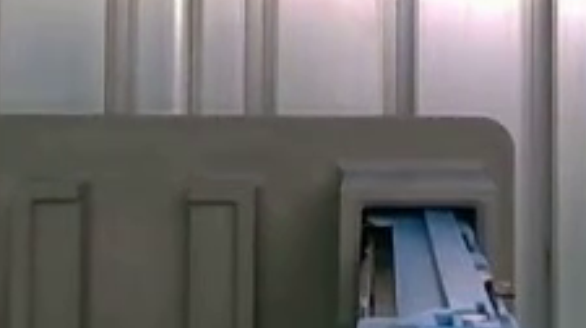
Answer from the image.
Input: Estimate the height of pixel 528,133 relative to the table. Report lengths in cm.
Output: around 0.0 cm
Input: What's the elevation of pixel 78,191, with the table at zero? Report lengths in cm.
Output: around 1.5 cm
